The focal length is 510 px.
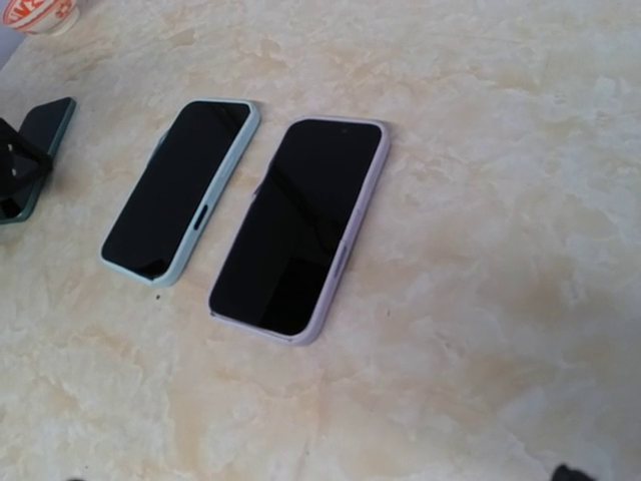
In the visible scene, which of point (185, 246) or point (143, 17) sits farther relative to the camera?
point (143, 17)

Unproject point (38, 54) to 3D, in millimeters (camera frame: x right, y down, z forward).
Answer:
(-356, -239, 587)

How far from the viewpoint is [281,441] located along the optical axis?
0.260 metres

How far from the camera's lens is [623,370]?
21.7 cm

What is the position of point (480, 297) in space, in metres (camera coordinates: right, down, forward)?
(0.086, 0.029, 0.259)

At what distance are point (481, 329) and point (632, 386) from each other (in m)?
0.079

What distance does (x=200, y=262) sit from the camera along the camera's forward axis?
334 mm

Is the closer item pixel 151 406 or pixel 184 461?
pixel 184 461

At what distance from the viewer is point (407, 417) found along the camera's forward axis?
24.4 cm

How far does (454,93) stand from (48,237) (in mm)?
342

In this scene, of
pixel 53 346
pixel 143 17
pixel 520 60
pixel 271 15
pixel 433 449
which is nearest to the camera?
pixel 433 449

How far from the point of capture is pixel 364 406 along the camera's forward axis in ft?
0.833

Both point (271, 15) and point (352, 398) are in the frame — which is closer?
point (352, 398)

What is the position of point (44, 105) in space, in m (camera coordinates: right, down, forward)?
(-0.290, -0.144, 0.498)

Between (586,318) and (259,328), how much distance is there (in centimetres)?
17.3

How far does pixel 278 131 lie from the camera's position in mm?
364

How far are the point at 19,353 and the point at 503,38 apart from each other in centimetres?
42.7

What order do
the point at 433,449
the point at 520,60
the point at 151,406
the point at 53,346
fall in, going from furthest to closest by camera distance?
the point at 53,346
the point at 520,60
the point at 151,406
the point at 433,449

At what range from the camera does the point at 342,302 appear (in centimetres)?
28.5

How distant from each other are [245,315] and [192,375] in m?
0.051

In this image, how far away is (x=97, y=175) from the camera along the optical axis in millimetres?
418

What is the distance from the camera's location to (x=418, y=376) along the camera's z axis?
0.825 ft

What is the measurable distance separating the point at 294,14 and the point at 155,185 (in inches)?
7.72
